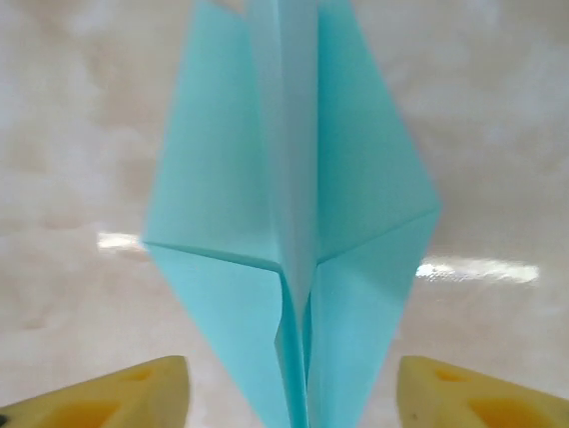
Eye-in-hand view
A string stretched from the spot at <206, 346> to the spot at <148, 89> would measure 10.8 cm.
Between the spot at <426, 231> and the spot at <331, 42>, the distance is 8.3 cm.
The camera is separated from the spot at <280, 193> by 15.4 cm.
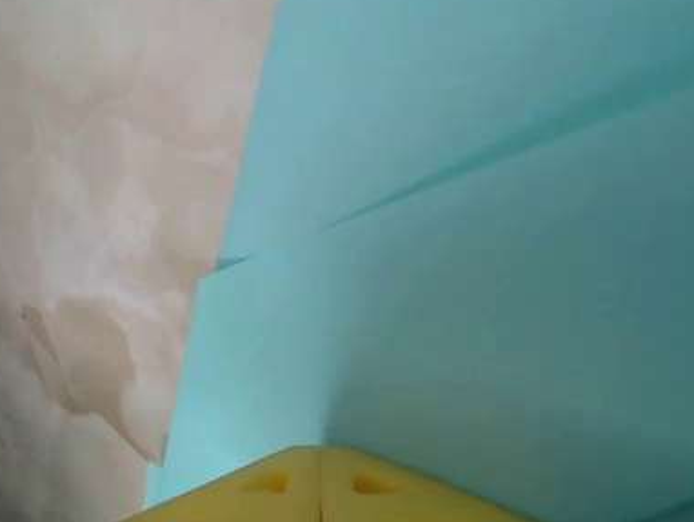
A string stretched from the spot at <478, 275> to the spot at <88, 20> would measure 7.3 cm.
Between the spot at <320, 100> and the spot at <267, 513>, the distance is 4.5 cm.
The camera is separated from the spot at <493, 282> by 7.3 cm.
